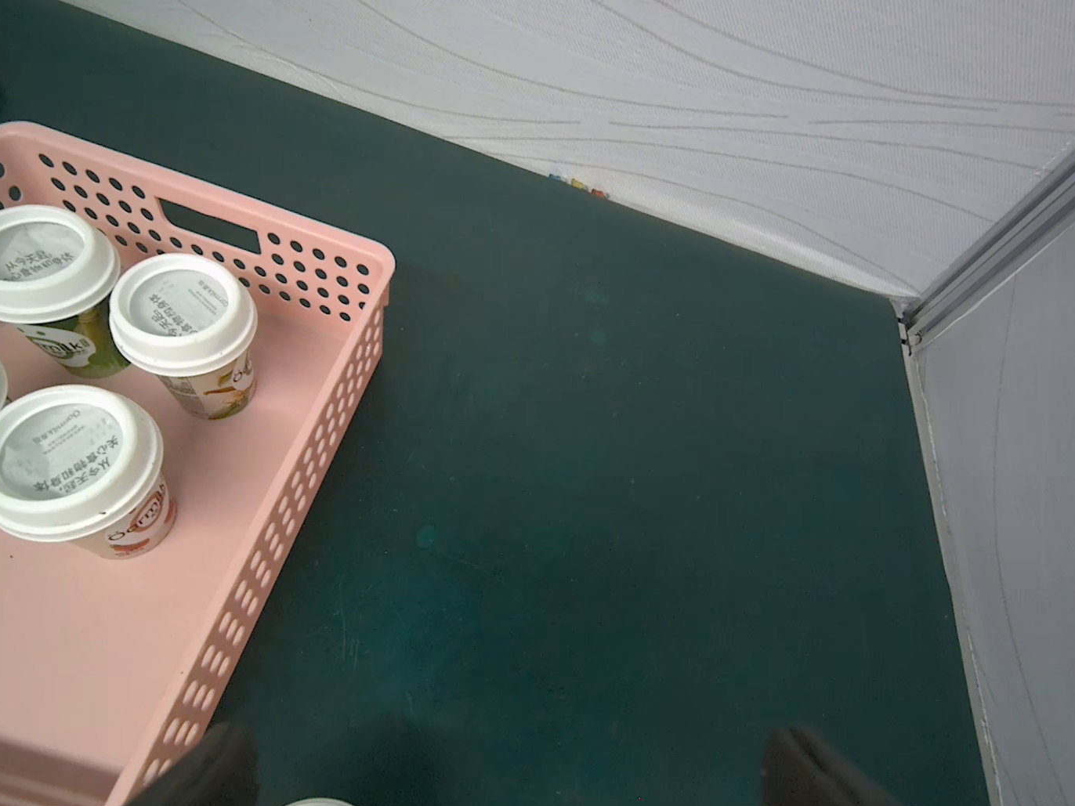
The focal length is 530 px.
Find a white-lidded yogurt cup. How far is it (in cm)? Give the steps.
Pixel: (69, 455)
Edge pixels: (61, 541), (95, 388)
Size in pixels = √((95 - 61)² + (541 - 388)²) = 157 px
Real size ≈ 7.1 cm
Depth = focal length × real size / size in pixels = 530 × 7.1 / 157 = 24.0 cm
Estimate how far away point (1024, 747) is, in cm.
37.1
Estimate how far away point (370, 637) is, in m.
0.311
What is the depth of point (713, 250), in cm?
55.2
